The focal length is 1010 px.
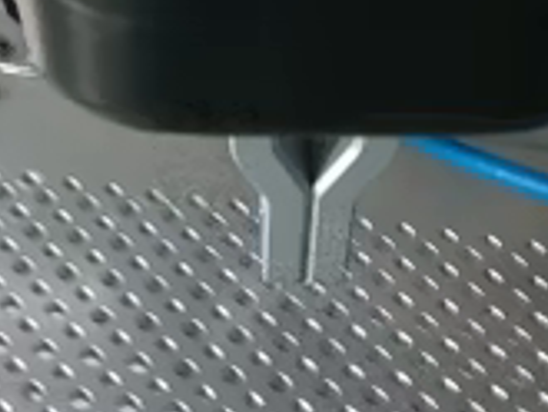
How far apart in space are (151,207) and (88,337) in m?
0.075

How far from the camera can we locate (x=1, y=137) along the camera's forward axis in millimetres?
489

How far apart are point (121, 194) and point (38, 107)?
0.070m

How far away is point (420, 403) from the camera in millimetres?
424

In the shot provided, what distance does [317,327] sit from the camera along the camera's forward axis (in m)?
0.441

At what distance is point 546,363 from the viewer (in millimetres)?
441

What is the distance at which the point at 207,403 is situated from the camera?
1.348 ft

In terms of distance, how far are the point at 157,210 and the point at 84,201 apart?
3.5 cm

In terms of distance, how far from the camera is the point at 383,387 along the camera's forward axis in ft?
1.387

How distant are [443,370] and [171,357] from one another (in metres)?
0.115

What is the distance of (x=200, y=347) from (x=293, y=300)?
0.158 feet

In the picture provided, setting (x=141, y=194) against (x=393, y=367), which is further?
(x=141, y=194)

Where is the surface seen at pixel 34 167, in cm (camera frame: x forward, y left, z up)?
(48.0, 11.5, 1.8)

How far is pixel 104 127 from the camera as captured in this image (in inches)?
19.64

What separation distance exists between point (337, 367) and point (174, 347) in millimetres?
69

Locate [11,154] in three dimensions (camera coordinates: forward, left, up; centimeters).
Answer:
(48.3, 12.7, 2.5)

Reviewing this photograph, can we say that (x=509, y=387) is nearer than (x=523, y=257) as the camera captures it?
Yes

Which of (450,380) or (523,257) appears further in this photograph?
(523,257)

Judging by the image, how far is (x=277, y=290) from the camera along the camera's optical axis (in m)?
0.448

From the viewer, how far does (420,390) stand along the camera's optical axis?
423 mm

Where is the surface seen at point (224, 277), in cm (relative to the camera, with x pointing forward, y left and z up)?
(45.3, 2.2, -3.2)
